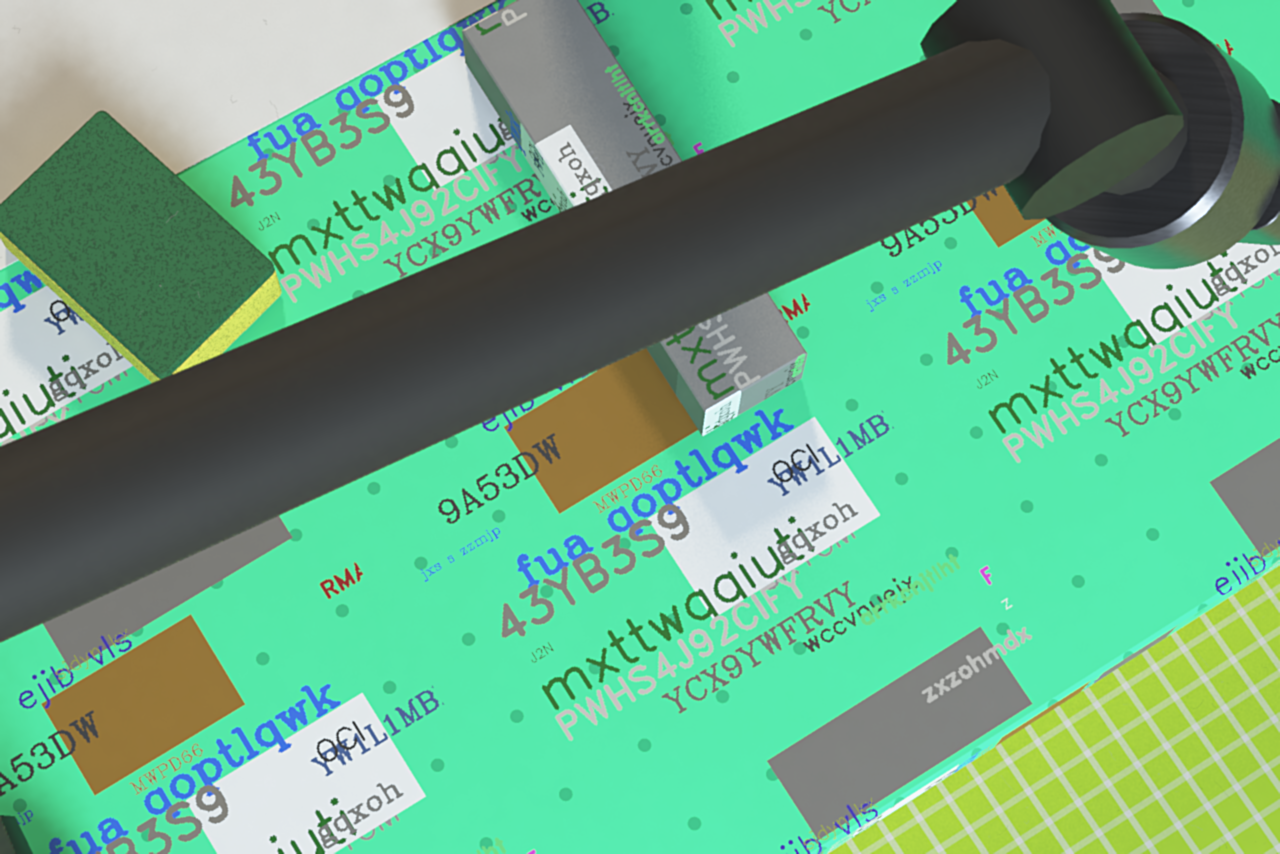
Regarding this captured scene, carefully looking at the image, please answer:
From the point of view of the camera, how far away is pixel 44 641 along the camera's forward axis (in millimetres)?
1186

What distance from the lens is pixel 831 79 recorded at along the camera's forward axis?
49.51 inches

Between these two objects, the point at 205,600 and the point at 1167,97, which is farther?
the point at 205,600

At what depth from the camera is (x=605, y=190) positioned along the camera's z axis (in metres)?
1.20

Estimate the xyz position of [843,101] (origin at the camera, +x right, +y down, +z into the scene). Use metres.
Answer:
(0.055, -0.089, 0.809)

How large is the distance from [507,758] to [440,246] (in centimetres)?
21.6

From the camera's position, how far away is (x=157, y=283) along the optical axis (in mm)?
1191

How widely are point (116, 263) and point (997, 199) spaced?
0.36 meters

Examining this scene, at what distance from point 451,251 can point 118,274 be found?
13.8 centimetres

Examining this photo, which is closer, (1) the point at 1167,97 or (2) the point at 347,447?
(2) the point at 347,447

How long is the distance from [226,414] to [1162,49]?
0.36 metres

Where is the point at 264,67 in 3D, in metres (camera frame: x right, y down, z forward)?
(-0.158, -0.151, 1.254)

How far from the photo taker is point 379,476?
1.21 meters

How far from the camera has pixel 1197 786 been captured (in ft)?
6.29

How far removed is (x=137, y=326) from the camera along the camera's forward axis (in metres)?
1.19

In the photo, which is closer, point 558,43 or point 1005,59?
point 1005,59

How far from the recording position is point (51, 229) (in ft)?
3.92
